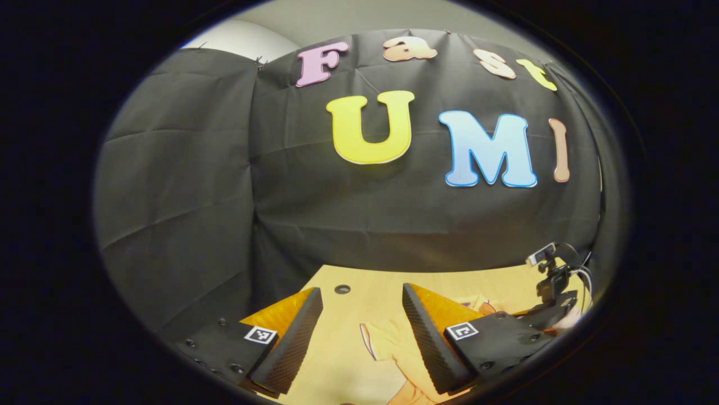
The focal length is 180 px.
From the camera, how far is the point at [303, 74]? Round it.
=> 0.84 m
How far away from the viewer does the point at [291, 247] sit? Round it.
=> 0.90 m
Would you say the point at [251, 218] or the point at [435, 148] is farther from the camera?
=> the point at [251, 218]
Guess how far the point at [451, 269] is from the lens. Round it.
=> 0.67 m
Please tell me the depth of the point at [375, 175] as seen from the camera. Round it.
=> 0.73 m
